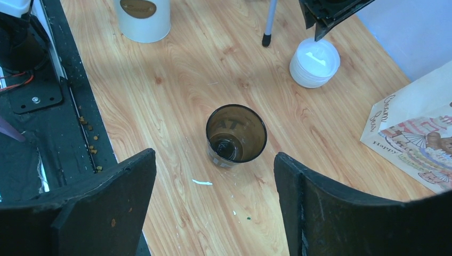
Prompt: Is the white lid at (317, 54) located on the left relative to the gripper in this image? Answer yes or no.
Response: No.

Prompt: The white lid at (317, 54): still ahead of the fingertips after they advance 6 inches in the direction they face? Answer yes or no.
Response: Yes.

